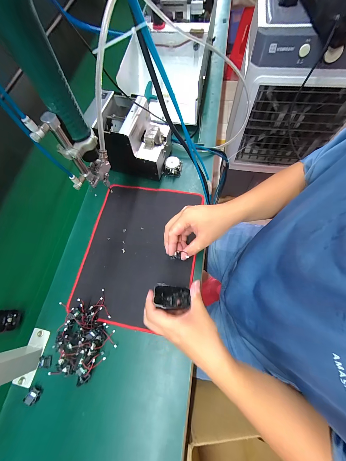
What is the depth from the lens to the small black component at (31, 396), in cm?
34.7
